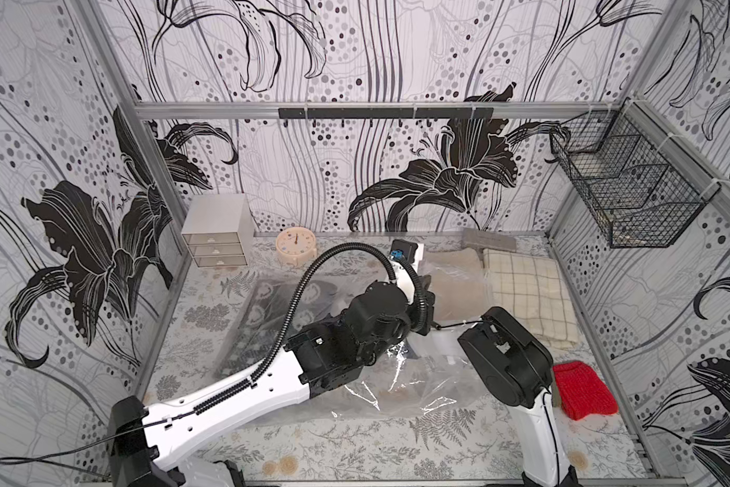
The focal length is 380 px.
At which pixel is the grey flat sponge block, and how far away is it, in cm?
(476, 239), 118.1 cm
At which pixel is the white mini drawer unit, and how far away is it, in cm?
(217, 229), 106.5 cm
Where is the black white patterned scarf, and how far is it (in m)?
(276, 301), 0.904 m
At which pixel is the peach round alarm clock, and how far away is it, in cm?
(296, 246), 117.4 cm
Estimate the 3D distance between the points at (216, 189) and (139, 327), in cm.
43.9
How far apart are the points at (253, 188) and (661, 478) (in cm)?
122.5
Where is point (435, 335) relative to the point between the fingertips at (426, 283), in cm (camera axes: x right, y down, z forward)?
1.8, 9.5, 1.8
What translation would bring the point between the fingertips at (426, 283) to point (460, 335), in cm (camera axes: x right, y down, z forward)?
4.4, 8.1, -5.4
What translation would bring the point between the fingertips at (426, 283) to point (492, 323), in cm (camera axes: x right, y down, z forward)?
9.8, 6.4, -4.2
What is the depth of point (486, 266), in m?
1.094
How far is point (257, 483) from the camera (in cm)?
79.1
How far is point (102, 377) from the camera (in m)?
0.851
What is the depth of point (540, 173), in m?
1.113
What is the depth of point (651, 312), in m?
0.872
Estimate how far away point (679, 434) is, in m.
0.791
